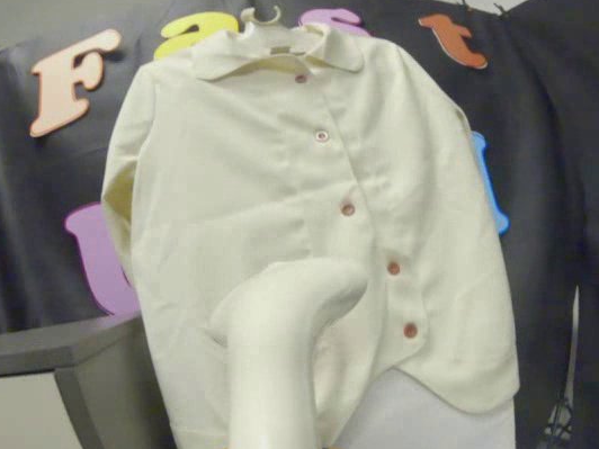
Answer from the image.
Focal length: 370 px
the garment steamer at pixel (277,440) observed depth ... 10 cm
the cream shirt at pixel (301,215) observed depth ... 37 cm
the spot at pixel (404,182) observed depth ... 40 cm
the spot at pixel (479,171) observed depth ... 42 cm
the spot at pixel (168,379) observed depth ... 30 cm
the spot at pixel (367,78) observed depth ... 45 cm
